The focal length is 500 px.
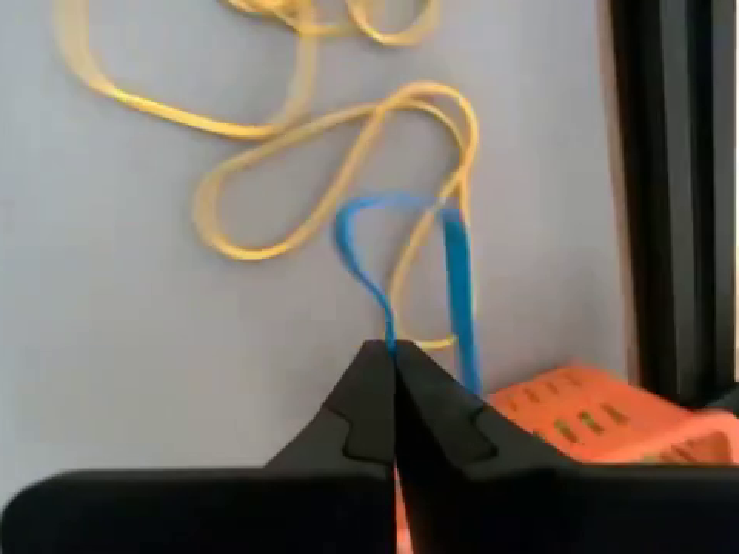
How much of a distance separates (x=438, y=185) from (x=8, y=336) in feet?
0.453

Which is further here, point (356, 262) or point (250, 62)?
point (356, 262)

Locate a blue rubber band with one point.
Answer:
[461, 290]

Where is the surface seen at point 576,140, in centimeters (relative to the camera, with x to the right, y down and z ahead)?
(6.0, -4.0, 15.0)

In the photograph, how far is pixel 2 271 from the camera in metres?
0.140

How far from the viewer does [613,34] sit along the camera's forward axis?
0.140 metres

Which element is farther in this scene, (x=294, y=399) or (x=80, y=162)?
(x=294, y=399)

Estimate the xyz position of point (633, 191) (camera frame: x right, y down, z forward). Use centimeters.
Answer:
(8.0, -2.6, 15.5)

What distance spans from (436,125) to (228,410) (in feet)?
0.368

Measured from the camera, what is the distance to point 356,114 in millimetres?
139

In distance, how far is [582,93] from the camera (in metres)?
0.145

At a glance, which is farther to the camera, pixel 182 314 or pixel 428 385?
pixel 182 314

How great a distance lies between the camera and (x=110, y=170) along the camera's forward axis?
136 mm

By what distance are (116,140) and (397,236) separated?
8.4cm

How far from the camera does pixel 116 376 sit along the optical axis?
156 millimetres

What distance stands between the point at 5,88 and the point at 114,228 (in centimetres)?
4.4

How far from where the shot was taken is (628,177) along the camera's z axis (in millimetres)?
154

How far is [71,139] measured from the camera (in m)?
0.131
